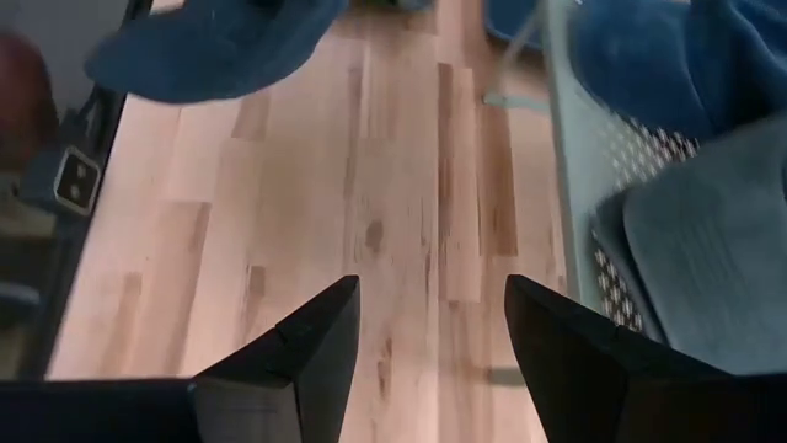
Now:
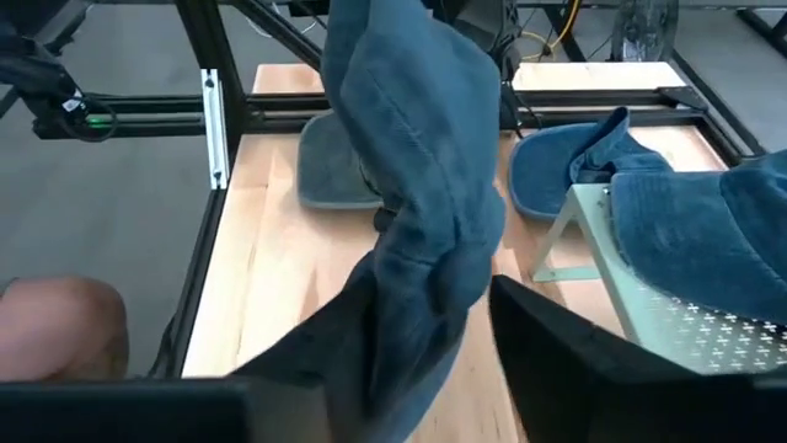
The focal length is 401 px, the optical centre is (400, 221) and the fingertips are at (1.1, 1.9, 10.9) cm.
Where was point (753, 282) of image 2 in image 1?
[677, 100]
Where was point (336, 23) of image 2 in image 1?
out of view
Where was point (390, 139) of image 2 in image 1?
out of view
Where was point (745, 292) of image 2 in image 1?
[668, 108]
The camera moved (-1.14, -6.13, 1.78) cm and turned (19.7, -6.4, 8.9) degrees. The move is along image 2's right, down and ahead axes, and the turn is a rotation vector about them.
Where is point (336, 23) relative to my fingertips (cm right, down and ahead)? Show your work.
In image 1: out of view, so can't triangulate
Depth: about 9.5 cm
Right of the camera = (x - centre x) * depth / focal length = (336 - 400) * 9.5 / 401 = -1.5 cm
Down from the camera = (y - centre y) * depth / focal length = (23 - 221) * 9.5 / 401 = -4.7 cm
Offset = (right, down, depth) - fingertips = (-1.5, -4.7, 9.5) - (1.1, 1.9, 10.9) = (-2.6, -6.6, -1.4) cm
Between the fingers? no
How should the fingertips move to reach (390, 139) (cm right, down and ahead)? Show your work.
In image 1: out of view, so can't triangulate
Depth: about 8.9 cm
Right of the camera = (x - centre x) * depth / focal length = (390 - 400) * 8.9 / 401 = -0.2 cm
Down from the camera = (y - centre y) * depth / focal length = (139 - 221) * 8.9 / 401 = -1.8 cm
Offset = (right, down, depth) - fingertips = (-0.2, -1.8, 8.9) - (1.1, 1.9, 10.9) = (-1.3, -3.7, -2.0) cm
Between the fingers? no
